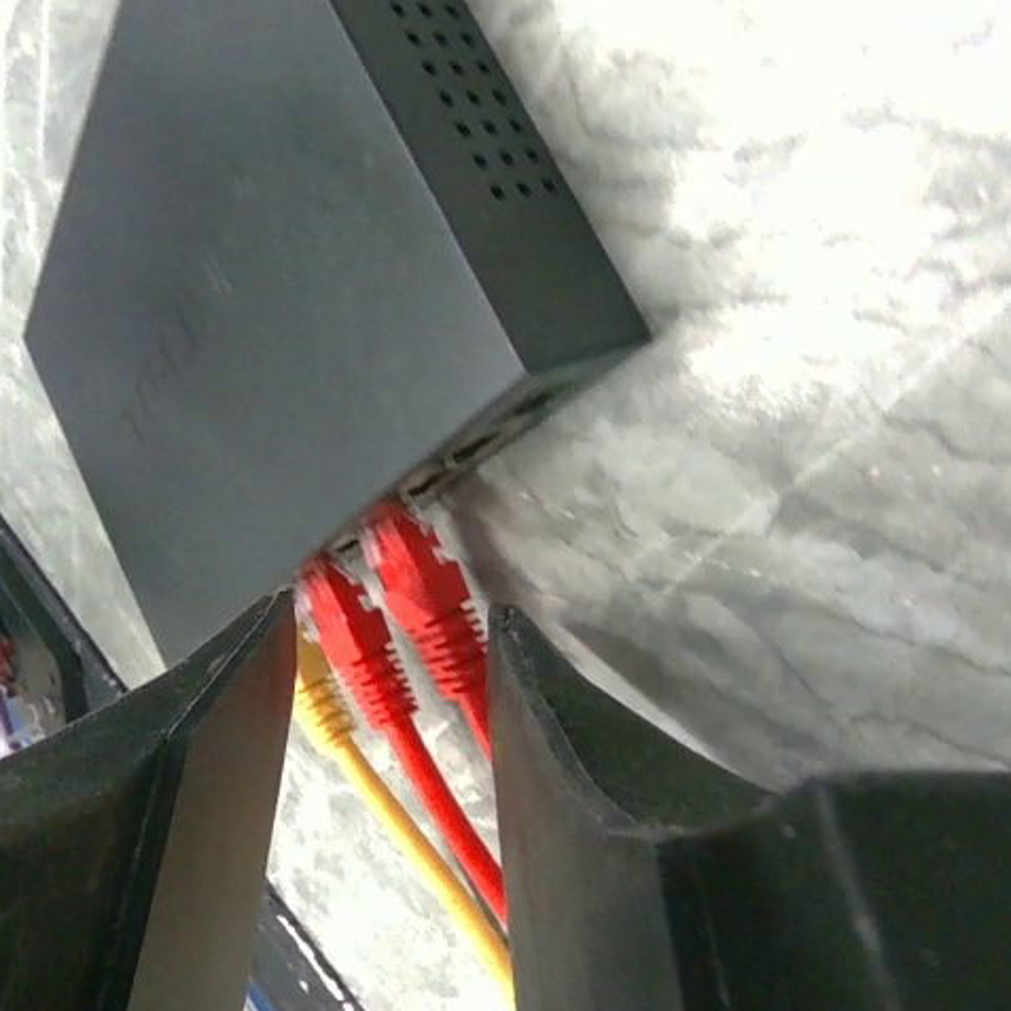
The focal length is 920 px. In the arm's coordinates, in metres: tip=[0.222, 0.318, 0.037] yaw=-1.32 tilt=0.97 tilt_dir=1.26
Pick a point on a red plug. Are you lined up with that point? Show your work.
Red plug: pixel (420, 575)
Where the gripper would land if lowered straight down: (416, 605)
Offset right in the picture ~ 0.000 m
Offset up in the picture ~ 0.005 m
Picture right, in the arm's axes = (cos(yaw), sin(yaw)) = (cos(-1.32), sin(-1.32)) = (0.248, -0.969)
Picture up, in the arm's axes = (-sin(yaw), cos(yaw)) = (0.969, 0.248)
Move = offset right * picture right + offset up * picture up = 0.000 * (0.248, -0.969) + 0.005 * (0.969, 0.248) = (0.005, 0.001) m
Goal = tip + move = (0.222, 0.318) + (0.005, 0.001) = (0.227, 0.319) m
Distance to move = sqrt(0.005**2 + 0.001**2) = 0.005 m
Lined up (within 0.02 m)? 0.005 < 0.02, so yes
